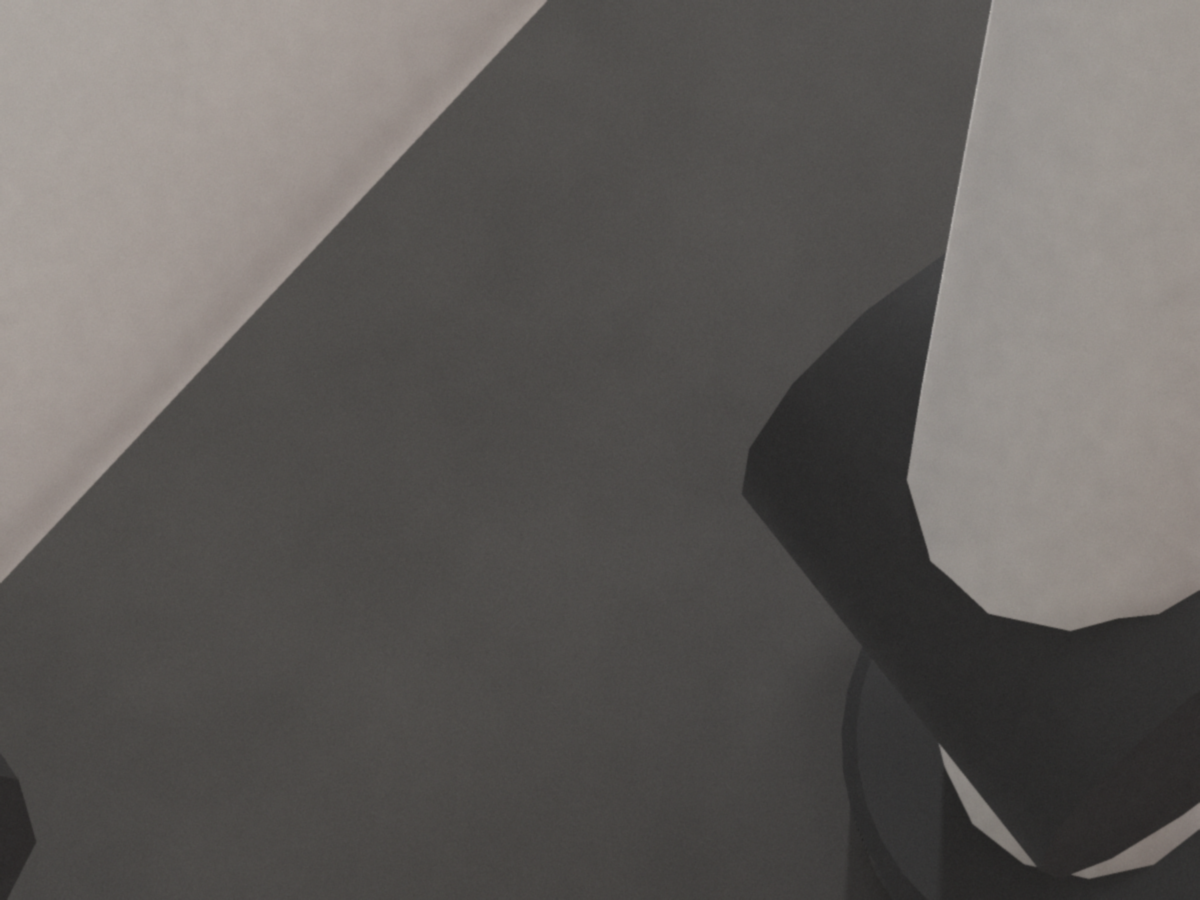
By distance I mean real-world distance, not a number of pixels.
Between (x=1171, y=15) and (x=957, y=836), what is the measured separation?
39.7cm

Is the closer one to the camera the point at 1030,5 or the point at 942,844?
the point at 1030,5

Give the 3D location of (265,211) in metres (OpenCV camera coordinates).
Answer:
(-0.034, -0.024, 0.358)

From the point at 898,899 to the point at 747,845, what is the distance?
0.05 metres

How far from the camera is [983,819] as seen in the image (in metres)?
0.83

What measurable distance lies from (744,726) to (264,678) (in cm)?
12.6

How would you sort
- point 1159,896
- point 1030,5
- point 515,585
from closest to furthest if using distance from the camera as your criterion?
point 1030,5
point 1159,896
point 515,585

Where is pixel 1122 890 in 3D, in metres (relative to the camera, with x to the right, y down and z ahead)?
(0.123, 0.104, 0.836)

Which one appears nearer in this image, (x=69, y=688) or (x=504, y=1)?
(x=504, y=1)

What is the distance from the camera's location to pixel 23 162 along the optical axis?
1.137 ft

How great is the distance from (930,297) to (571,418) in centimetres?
26.2

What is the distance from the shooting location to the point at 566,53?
970mm

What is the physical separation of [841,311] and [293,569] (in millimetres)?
159

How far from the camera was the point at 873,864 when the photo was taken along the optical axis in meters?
0.86

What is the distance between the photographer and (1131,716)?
65.4cm

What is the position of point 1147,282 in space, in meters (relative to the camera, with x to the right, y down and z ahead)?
(0.083, -0.025, 0.541)

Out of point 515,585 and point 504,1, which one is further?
point 515,585

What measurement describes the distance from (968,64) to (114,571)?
264 mm

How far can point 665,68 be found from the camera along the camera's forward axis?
96.4 centimetres

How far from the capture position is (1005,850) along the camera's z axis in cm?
84.3

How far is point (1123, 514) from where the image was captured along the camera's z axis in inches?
24.18

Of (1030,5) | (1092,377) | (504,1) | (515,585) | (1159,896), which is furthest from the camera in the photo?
(515,585)

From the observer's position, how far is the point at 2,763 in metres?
0.41
